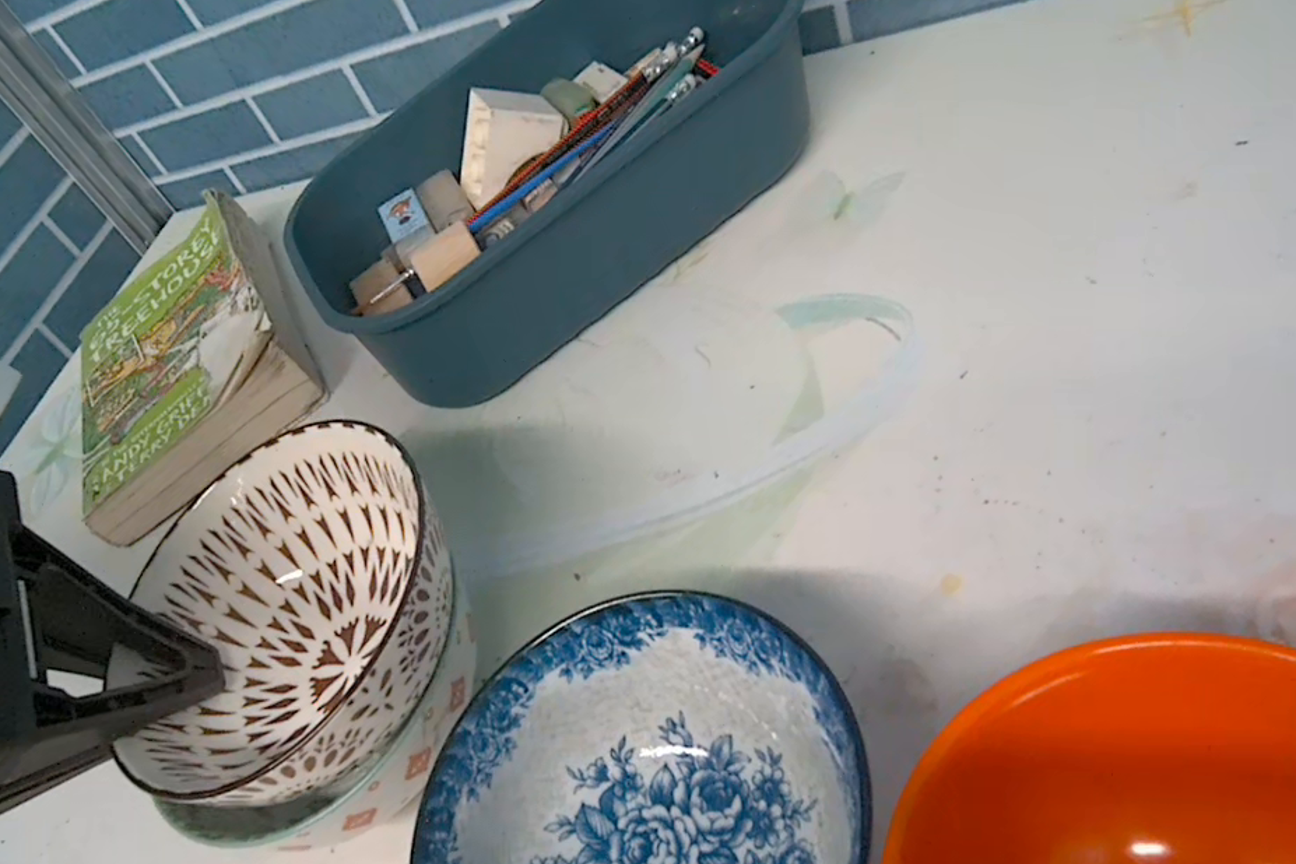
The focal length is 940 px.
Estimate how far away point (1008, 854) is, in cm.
20.7
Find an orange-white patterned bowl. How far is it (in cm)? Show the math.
Location: (299, 566)
Edge pixels: (269, 805), (312, 424)
Size in pixels = sqrt((312 - 269)**2 + (805 - 424)**2) = 383 px
True size ~ 12.2 cm
Depth = focal length * true size / size in pixels = 940 * 12.2 / 383 = 29.9 cm
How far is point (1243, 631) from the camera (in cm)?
24.8
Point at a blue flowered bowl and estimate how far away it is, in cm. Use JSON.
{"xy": [645, 822], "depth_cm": 27.1}
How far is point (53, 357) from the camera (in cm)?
70.1
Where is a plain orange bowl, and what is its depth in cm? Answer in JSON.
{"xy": [1204, 839], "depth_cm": 20.5}
